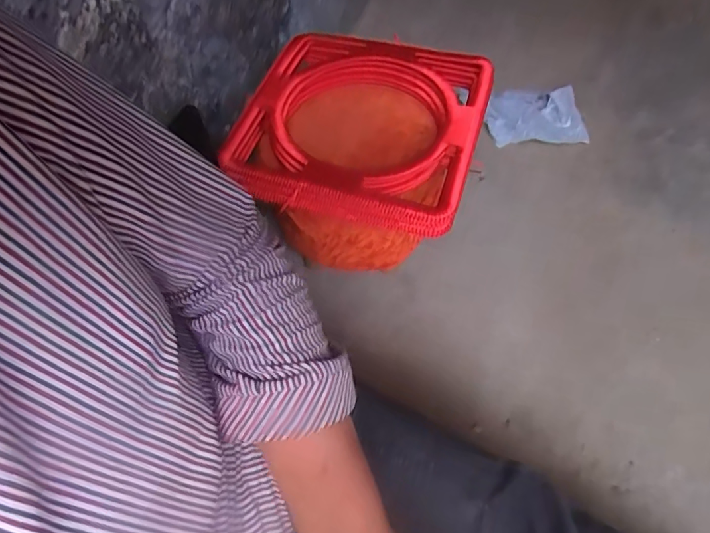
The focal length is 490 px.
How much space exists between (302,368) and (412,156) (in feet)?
1.564

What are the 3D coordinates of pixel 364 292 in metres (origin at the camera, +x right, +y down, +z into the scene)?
(0.018, 0.048, 0.895)

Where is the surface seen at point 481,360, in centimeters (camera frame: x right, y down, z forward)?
(21.3, 15.8, 82.0)

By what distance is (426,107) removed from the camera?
776 mm

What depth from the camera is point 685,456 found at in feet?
2.361

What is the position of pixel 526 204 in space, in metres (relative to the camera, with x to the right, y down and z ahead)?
(0.377, -0.137, 1.072)

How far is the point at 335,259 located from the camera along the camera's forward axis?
2.576ft

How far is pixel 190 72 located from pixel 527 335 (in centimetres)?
67.8

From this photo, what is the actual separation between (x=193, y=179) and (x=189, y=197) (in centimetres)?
1.3

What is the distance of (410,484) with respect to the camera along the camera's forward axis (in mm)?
364

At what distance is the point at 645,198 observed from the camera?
1.034 m

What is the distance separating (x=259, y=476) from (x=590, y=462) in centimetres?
58.7

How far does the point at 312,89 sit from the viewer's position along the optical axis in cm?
79.5

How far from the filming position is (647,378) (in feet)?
2.529

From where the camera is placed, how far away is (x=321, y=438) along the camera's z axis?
1.018 ft

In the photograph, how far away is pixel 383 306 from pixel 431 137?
0.315 meters

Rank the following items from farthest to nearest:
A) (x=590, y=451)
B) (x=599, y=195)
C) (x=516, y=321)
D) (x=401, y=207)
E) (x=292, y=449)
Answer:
1. (x=599, y=195)
2. (x=516, y=321)
3. (x=590, y=451)
4. (x=401, y=207)
5. (x=292, y=449)

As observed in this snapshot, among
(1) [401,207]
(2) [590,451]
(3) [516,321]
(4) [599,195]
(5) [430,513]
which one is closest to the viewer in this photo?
(5) [430,513]

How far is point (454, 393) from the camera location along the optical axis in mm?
821

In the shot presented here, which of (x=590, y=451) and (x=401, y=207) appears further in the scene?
(x=590, y=451)

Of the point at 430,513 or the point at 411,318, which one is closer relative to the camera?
the point at 430,513

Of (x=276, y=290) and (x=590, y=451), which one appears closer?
(x=276, y=290)

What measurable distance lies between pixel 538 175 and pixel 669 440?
2.004 ft
